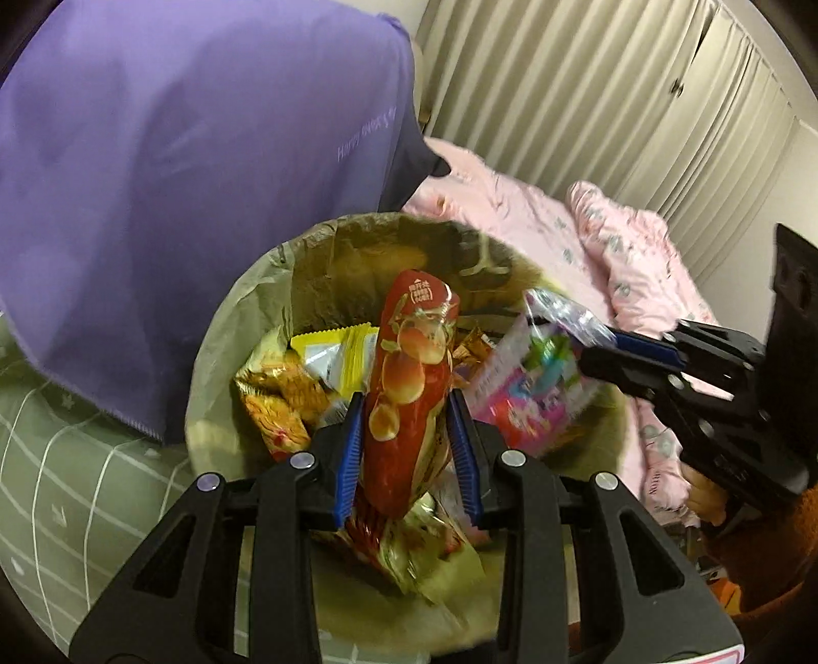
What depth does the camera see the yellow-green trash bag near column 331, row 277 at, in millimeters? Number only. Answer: 180
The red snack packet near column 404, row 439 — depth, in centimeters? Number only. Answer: 10.3
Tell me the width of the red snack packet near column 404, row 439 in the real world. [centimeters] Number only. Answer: 2.7
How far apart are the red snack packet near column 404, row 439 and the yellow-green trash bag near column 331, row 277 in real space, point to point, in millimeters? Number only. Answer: 111
